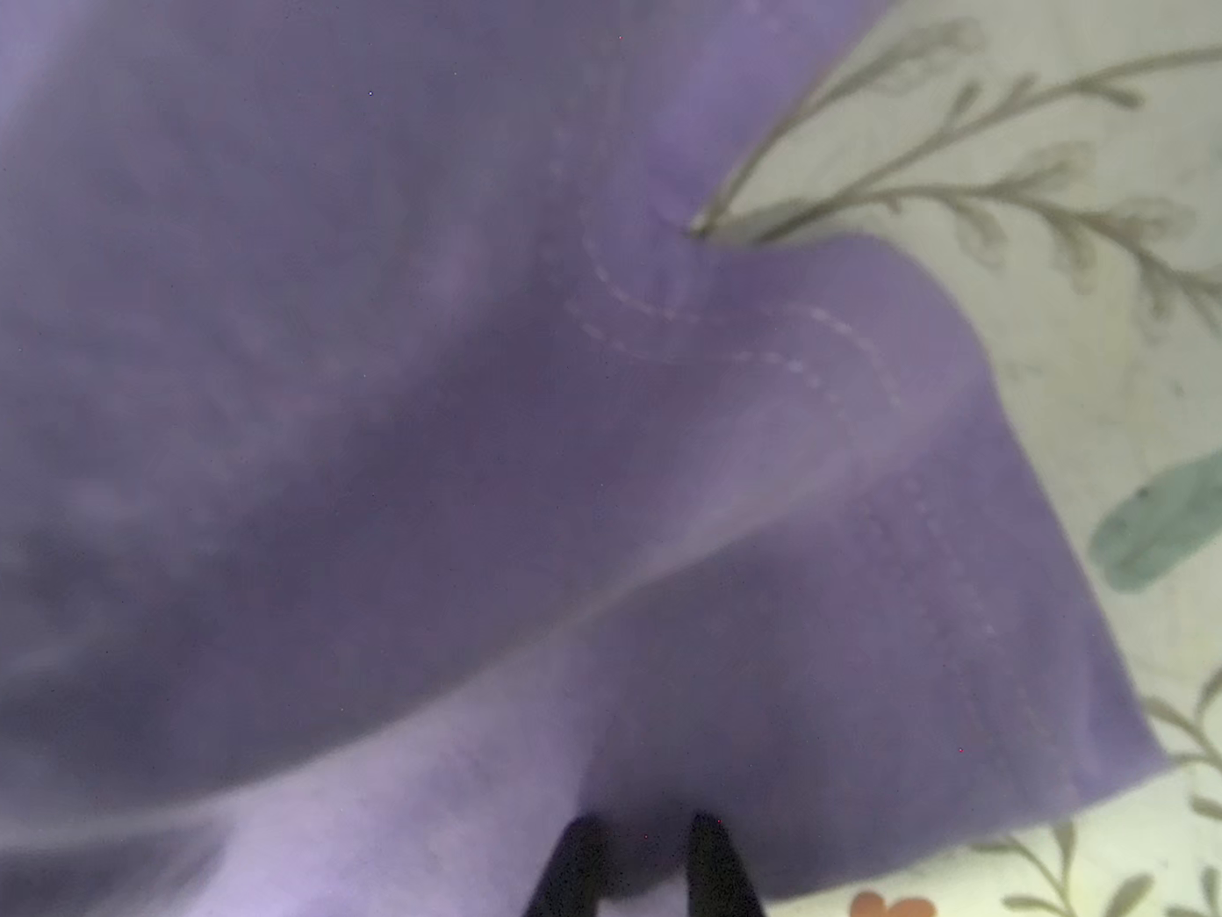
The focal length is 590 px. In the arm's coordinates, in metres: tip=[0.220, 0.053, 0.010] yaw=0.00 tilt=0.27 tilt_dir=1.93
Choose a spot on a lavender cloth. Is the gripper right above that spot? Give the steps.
Lavender cloth: pixel (667, 529)
Going straight down, the gripper lands at: (642, 845)
Offset right in the image ≈ 0.004 m
Offset up in the image ≈ 0.050 m
Image right, in the arm's axes = (cos(yaw), sin(yaw)) = (cos(0.00), sin(0.00)) = (1.000, 0.000)
Image up, in the arm's axes = (-sin(yaw), cos(yaw)) = (0.000, 1.000)
Move = offset right · image right + offset up · image up = 0.004 · (1.000, 0.000) + 0.050 · (0.000, 1.000) = (0.004, 0.050) m
New position = tip + move = (0.220, 0.053) + (0.004, 0.050) = (0.224, 0.103) m
Length of the move = √(0.004² + 0.050²) = 0.050 m
Lined up (within 0.02 m)? 0.050 ≥ 0.02, so no
